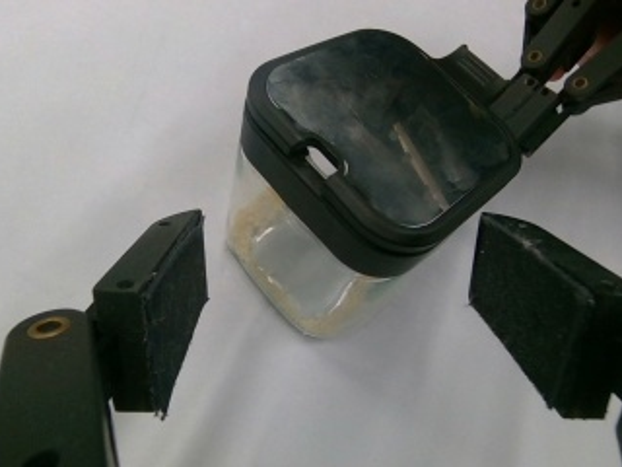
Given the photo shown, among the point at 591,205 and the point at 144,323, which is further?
the point at 591,205

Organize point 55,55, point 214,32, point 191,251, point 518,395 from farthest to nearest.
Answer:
point 214,32 → point 55,55 → point 518,395 → point 191,251

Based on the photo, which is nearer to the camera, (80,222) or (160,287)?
(160,287)

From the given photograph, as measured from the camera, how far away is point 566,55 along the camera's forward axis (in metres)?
0.18

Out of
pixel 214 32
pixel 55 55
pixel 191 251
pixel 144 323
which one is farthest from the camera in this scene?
pixel 214 32

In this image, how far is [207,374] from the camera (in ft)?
0.53

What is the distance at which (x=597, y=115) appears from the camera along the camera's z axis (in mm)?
320

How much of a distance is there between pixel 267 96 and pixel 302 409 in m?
0.12

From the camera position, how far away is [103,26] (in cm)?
24.2

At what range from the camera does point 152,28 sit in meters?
0.25

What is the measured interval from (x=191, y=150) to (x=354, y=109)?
11.4 centimetres

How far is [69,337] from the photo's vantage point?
2.56 inches

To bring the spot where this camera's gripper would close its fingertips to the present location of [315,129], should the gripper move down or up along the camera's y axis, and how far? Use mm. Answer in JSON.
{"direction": "up", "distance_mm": 31}

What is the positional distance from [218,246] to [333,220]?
0.09m

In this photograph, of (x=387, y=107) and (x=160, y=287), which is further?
(x=387, y=107)

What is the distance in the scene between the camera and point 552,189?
0.27m

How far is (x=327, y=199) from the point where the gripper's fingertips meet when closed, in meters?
0.01

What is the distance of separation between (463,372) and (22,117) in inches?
9.40

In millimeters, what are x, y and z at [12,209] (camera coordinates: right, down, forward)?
(-127, -10, 174)

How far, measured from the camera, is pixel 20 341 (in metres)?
0.06

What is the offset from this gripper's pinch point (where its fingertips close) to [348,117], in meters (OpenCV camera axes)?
(0.005, -0.036, 0.013)

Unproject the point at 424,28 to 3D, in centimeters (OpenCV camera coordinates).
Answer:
(8.6, -15.6, 32.2)

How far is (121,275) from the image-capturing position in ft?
0.24

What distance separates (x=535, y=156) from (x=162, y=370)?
0.28 metres

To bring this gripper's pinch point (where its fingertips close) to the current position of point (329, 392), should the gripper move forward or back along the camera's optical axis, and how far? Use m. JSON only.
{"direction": "forward", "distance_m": 0.059}

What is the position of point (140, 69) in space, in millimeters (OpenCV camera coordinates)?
(-95, -92, 232)

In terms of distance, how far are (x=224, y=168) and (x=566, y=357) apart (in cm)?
17.3
